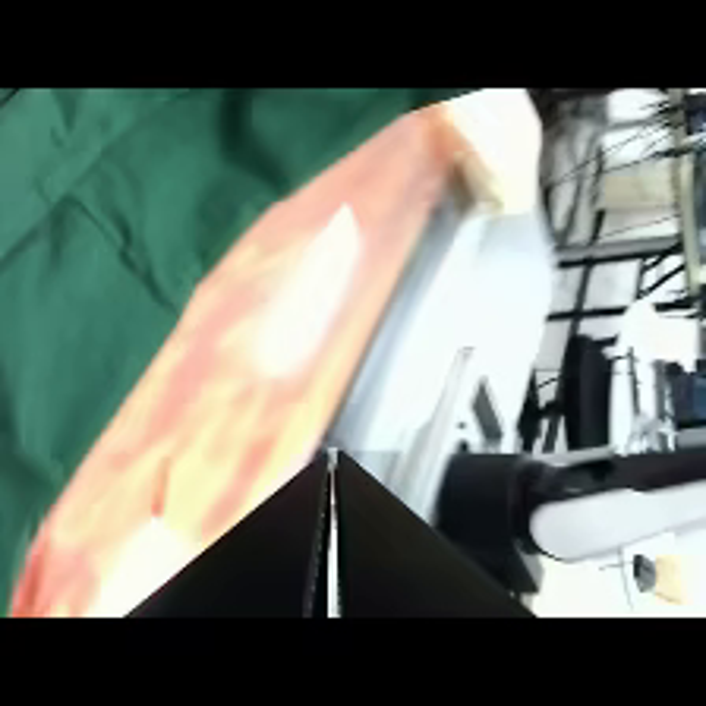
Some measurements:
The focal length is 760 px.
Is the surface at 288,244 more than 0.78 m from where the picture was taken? No.
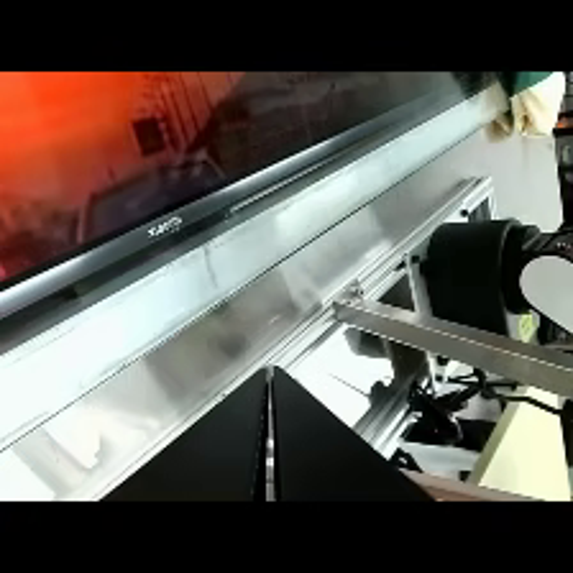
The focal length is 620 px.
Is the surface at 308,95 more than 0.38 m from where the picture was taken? Yes.
